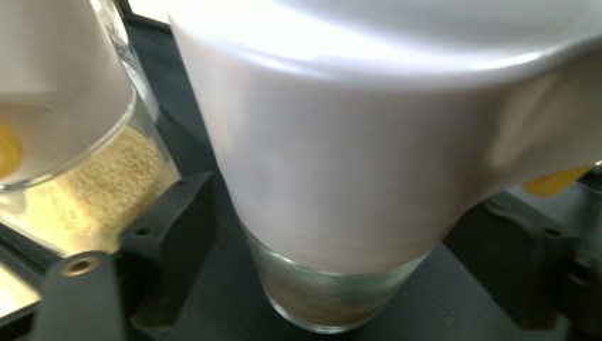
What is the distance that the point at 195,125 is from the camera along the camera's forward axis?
22.2 cm

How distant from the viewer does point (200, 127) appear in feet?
0.725
